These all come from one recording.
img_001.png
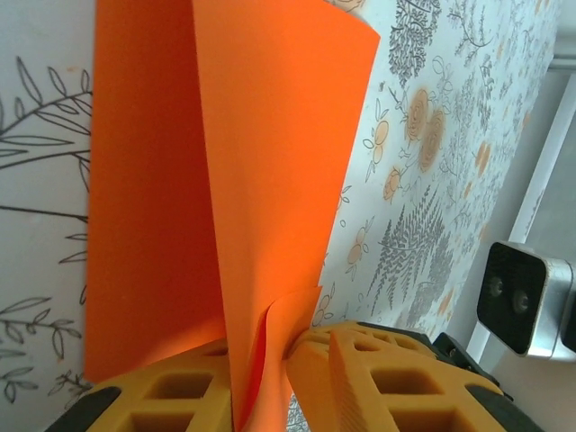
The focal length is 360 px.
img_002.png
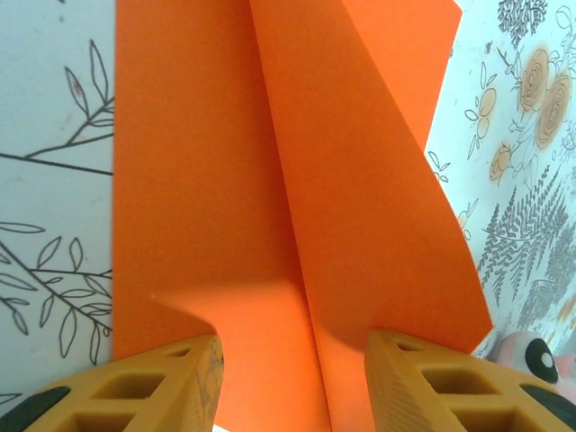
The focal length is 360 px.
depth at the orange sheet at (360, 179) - 7.7 centimeters
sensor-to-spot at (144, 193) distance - 6.9 centimeters
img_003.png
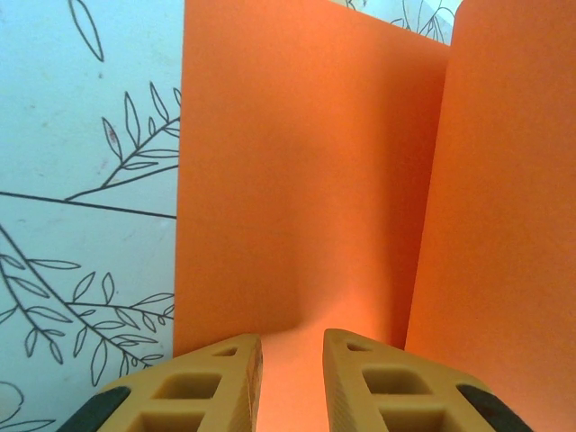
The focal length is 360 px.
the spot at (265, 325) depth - 9.3 centimeters
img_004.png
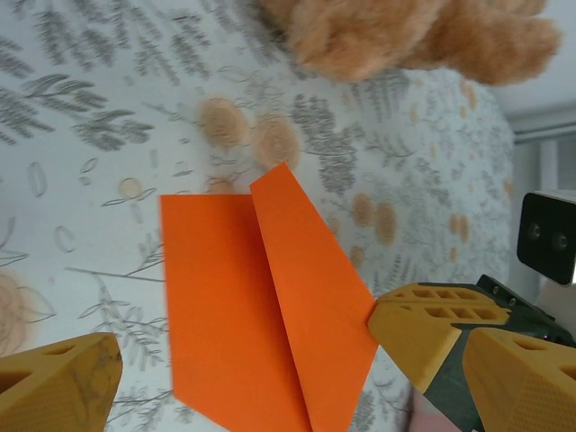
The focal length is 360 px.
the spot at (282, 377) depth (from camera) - 21.0 centimeters
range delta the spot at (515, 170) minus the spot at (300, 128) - 47.5 centimeters
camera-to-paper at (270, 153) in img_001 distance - 10.2 centimeters
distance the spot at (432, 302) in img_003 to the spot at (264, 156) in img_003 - 6.5 centimeters
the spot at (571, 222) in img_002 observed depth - 29.7 centimeters
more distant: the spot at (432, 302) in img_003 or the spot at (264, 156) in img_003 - the spot at (432, 302) in img_003
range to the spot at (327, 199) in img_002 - 8.2 centimeters
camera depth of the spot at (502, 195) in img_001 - 65.4 centimeters
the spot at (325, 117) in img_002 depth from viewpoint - 7.4 centimeters
